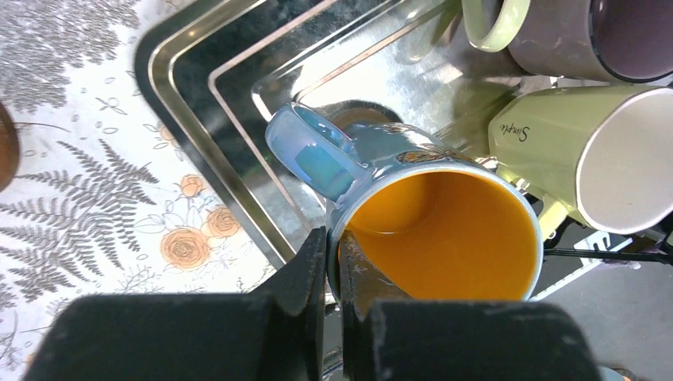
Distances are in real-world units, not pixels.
Please determine how far apart point (635,63) and point (348,286) are. Roughly is fine.
~24 centimetres.
Is the camera more than 40 centimetres away from point (635,63)?
Nope.
Using depth, how far is point (98,104) from point (44,66)? Roughly is fine.
~4 centimetres.
How far back from the lens is point (44,66)? Roughly is fine.
~23 centimetres.
